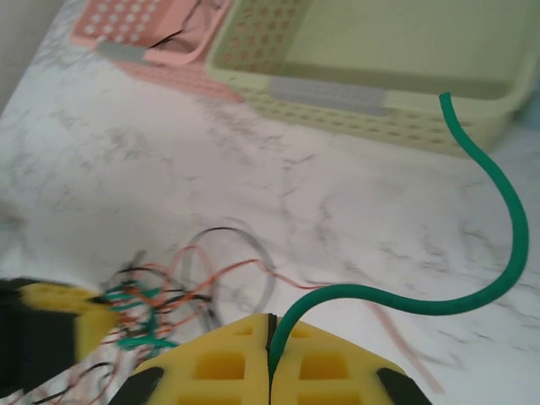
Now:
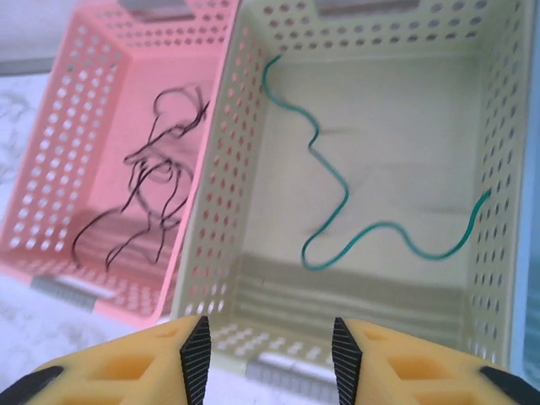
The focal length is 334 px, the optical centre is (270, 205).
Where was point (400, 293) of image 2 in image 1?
[435, 87]
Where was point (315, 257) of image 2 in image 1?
[356, 61]
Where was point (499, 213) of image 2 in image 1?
out of view
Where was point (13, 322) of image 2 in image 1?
[70, 129]
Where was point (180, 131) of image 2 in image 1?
out of view
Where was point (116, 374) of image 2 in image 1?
on the gripper
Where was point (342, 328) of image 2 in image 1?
on the gripper
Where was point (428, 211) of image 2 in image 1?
[483, 13]
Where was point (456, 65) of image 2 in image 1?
out of view
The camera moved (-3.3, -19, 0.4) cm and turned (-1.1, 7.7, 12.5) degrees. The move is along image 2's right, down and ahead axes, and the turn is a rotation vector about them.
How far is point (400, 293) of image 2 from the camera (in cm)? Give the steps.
Match in image 1: (435, 87)
Lens distortion: small
Without the rotation = (435, 87) rotated by (1.1, -7.7, -12.5) degrees = (355, 59)
Disparity in y = 59 - 293 = -234 px
Pixels from centre = 59 - 205 = -146 px
Depth = (focal length * move down - pixels from centre * move ahead) / disparity = (334 * (-19) - (-146) * 0.4) / (-234) = (-6346 - (-58.4)) / (-234) = -6287.6 / (-234) = 26.9 cm
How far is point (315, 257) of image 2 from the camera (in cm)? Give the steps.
Match in image 1: (356, 61)
Lens distortion: small
Without the rotation = (356, 61) rotated by (1.1, -7.7, -12.5) degrees = (277, 46)
Disparity in y = 46 - 257 = -211 px
Pixels from centre = 46 - 205 = -159 px
Depth = (focal length * move down - pixels from centre * move ahead) / disparity = (334 * (-19) - (-159) * 0.4) / (-211) = (-6346 - (-63.6)) / (-211) = -6282.4 / (-211) = 29.8 cm
